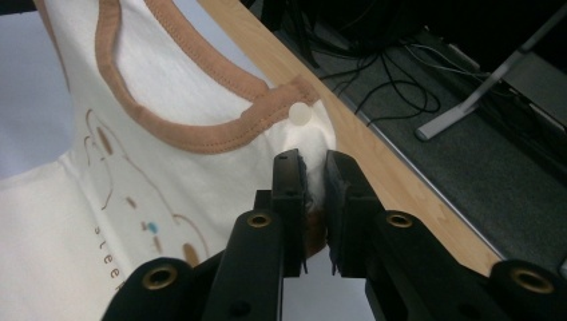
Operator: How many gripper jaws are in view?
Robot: Two jaws.
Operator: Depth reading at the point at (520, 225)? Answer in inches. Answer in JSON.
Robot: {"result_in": 46.7}
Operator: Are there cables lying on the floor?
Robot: Yes, there are dark cables on the floor.
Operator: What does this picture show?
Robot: A black gripper is holding the edge of a cream baby garment with brown trim, near the edge of a table.
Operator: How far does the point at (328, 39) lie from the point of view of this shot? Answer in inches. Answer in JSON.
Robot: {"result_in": 62.9}
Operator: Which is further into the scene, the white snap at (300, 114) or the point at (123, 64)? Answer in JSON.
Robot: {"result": "point at (123, 64)"}
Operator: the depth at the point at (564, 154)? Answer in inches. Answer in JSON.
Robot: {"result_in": 58.6}
